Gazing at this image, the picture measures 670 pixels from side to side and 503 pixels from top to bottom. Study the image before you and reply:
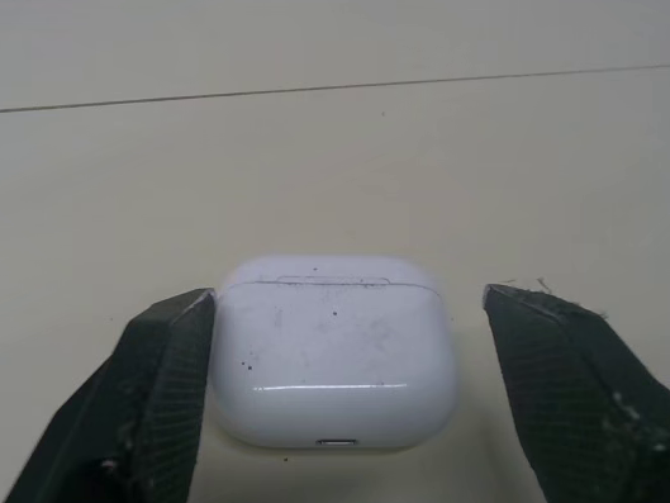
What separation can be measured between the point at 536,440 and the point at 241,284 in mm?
64

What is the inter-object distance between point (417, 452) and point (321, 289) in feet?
0.13

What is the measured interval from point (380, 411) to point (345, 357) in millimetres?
12

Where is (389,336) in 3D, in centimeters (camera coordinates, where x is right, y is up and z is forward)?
(1.1, -1.7, 10.1)

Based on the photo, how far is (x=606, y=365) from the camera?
0.07 m

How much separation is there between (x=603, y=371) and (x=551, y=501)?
0.085ft

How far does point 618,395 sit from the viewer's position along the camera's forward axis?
0.06 m

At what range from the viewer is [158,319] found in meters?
0.07

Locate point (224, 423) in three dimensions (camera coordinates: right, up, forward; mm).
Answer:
(-22, -34, 97)

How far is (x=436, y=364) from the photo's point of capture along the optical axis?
99mm

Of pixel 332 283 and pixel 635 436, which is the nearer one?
pixel 635 436

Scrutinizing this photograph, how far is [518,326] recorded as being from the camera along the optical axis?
0.09m

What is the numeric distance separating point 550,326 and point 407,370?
0.099ft

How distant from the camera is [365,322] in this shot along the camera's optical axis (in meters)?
0.10

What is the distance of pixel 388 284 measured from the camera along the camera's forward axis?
0.11 meters

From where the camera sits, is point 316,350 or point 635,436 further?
point 316,350

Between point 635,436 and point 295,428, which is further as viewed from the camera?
point 295,428

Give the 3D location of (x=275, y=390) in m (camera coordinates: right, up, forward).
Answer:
(-0.011, -0.026, 0.093)

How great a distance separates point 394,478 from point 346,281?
4.2cm

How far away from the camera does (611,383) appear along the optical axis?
63 millimetres

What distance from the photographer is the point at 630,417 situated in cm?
6.0
